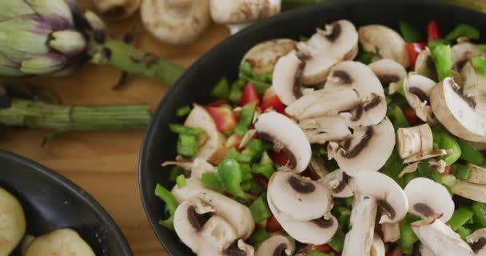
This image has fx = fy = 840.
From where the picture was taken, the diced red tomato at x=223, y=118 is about 503 millimeters away.
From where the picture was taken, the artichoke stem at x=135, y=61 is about 567 millimeters away.
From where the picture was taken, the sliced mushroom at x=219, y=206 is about 469 millimeters away.
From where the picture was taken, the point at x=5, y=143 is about 569 millimeters away.
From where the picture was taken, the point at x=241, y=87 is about 524 millimeters away.
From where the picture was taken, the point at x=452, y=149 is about 458 millimeters away.
